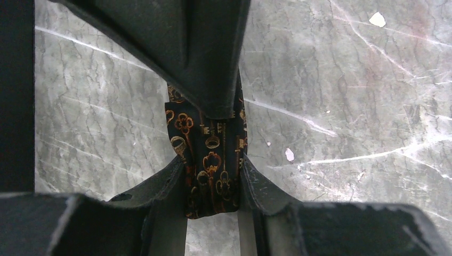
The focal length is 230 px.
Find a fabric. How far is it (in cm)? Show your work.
Location: (209, 141)
Endpoints: (176, 152), (246, 144)
Size in pixels = √((246 - 176)² + (152 - 144)²) = 70 px
Actual size ≈ 3.9 cm
Depth = focal length × actual size / size in pixels = 230 × 3.9 / 70 = 12.8 cm
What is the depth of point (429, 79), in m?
0.145
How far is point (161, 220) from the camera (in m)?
0.063
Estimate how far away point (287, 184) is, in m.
0.152
